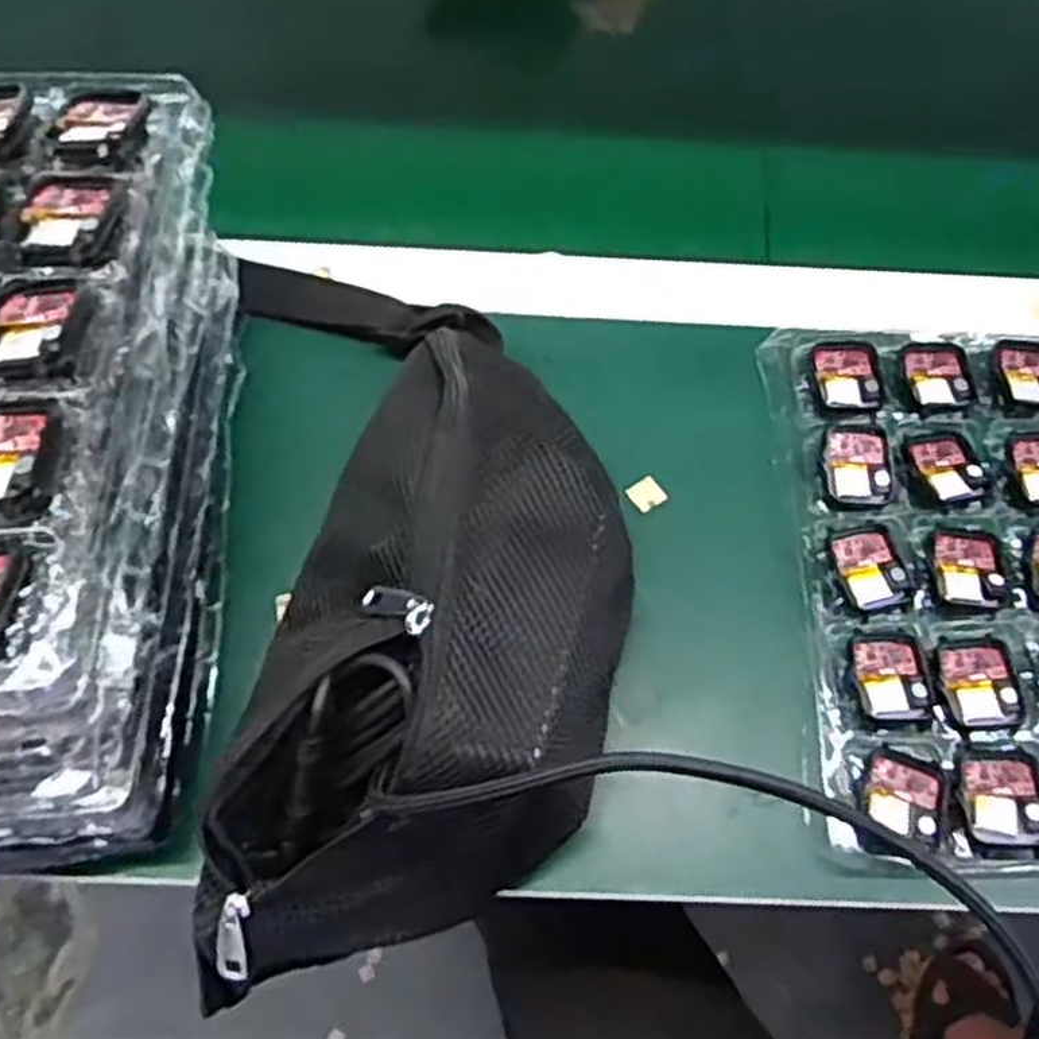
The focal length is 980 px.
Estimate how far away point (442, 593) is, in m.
0.37
